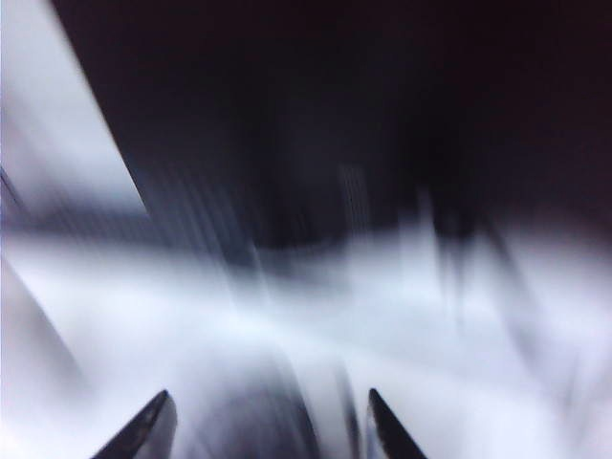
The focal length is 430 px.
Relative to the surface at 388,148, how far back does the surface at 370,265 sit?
13.2 cm.

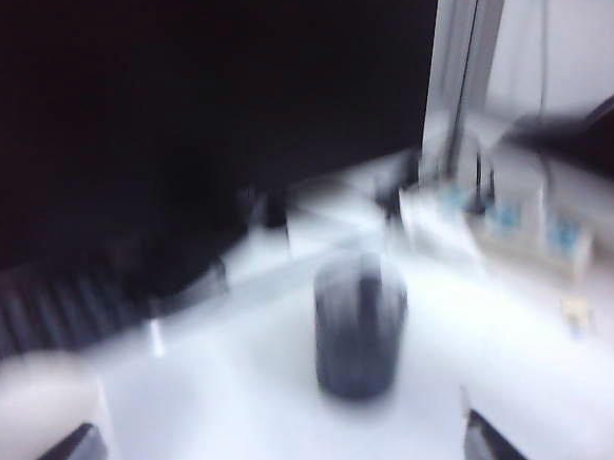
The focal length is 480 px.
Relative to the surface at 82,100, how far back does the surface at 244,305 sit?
12.9 cm.

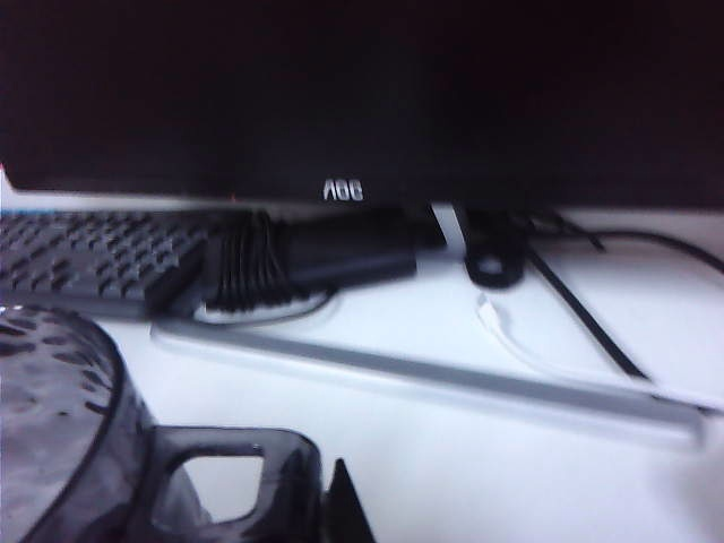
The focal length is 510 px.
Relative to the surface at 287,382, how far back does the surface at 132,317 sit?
5.1 cm.

